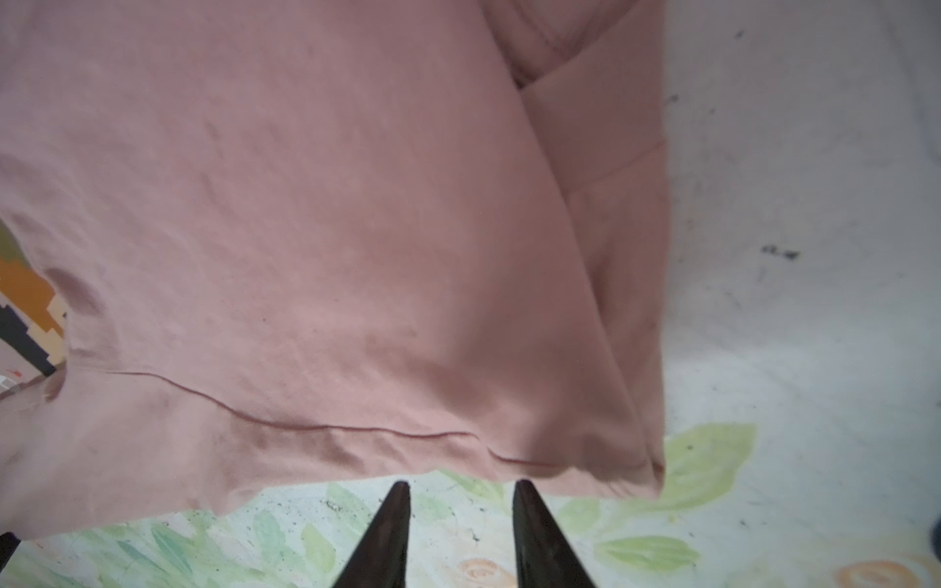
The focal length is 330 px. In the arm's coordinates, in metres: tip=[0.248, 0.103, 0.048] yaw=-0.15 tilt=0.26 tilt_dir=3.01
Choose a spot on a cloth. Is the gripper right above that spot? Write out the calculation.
Cloth: pixel (344, 243)
Going straight down, the gripper lands at: (476, 428)
Gap right in the picture ~ -0.041 m
Gap up in the picture ~ 0.061 m
Picture right, in the arm's axes = (cos(yaw), sin(yaw)) = (cos(-0.15), sin(-0.15)) = (0.989, -0.149)
Picture up, in the arm's axes = (-sin(yaw), cos(yaw)) = (0.149, 0.989)
Move = gap right * picture right + gap up * picture up = -0.041 * (0.989, -0.149) + 0.061 * (0.149, 0.989) = (-0.031, 0.066) m
Target = tip + move = (0.248, 0.103) + (-0.031, 0.066) = (0.217, 0.169) m
Distance to move = sqrt((-0.031)**2 + 0.066**2) = 0.073 m
Lined up (within 0.02 m)? 0.073 >= 0.02, so no
